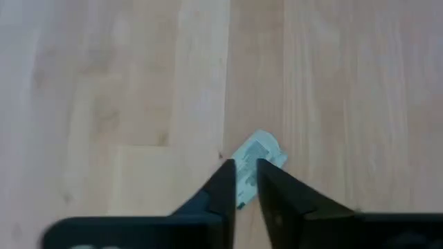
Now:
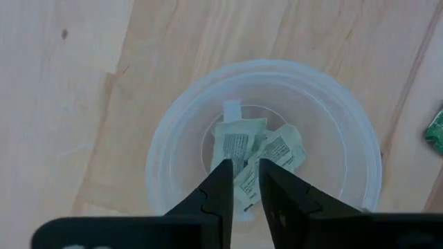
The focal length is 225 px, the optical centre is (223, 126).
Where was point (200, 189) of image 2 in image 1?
on the gripper
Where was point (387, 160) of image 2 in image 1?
out of view
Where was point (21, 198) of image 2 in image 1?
out of view
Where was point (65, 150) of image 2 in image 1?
out of view
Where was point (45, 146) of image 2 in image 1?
out of view
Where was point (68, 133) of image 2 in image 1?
out of view
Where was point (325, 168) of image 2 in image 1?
out of view
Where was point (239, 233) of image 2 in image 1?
out of view
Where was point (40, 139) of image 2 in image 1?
out of view
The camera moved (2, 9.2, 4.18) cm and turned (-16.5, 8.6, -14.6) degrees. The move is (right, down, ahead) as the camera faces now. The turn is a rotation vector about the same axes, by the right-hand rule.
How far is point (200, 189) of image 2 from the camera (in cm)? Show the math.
In image 1: it moves with the camera, so can't triangulate
Depth ≈ 7.3 cm
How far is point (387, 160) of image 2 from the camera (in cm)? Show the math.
In image 1: out of view, so can't triangulate
Depth ≈ 15.9 cm
